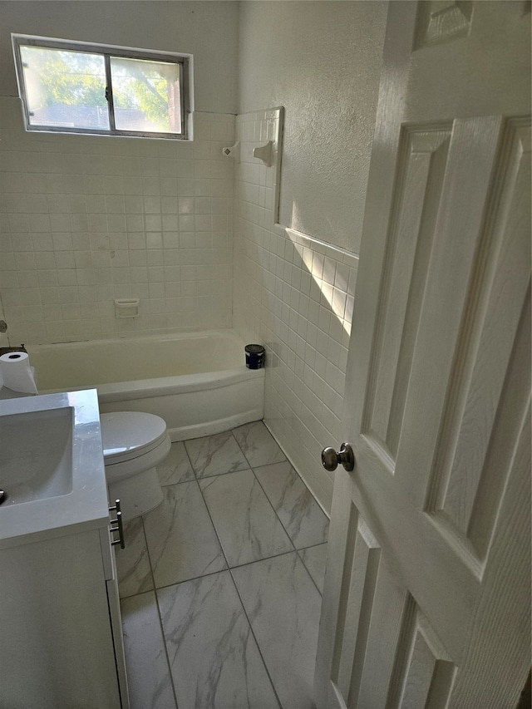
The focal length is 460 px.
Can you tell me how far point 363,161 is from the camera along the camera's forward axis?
1.65 meters

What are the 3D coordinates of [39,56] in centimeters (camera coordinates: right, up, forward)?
(-128, 168, 257)

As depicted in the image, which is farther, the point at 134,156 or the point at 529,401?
the point at 134,156

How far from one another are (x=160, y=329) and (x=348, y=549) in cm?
250

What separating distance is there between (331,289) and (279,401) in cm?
93

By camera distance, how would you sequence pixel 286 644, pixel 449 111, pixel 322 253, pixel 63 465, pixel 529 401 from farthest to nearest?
pixel 322 253, pixel 286 644, pixel 63 465, pixel 449 111, pixel 529 401

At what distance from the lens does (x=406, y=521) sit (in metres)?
0.83

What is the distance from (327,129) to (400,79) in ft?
3.88

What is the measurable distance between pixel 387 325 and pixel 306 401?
1492mm

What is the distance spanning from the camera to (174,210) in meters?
3.05

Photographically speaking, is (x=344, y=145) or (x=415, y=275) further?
(x=344, y=145)

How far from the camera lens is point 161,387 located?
2584 mm

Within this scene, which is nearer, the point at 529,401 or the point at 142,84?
the point at 529,401

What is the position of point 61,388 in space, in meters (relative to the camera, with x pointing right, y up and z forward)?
(-1.28, -0.21, 2.85)

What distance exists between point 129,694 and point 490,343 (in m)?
1.53

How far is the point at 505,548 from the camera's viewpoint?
23.0 inches

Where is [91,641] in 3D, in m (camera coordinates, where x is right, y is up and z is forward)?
(-0.43, -0.70, 1.12)

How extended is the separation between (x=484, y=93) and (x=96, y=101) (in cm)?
278

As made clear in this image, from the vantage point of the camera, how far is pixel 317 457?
225 centimetres

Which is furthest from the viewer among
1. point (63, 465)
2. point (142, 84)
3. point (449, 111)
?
point (142, 84)

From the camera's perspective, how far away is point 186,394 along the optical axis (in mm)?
2660

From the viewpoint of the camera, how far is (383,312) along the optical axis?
2.89 feet

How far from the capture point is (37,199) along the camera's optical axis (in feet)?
9.05
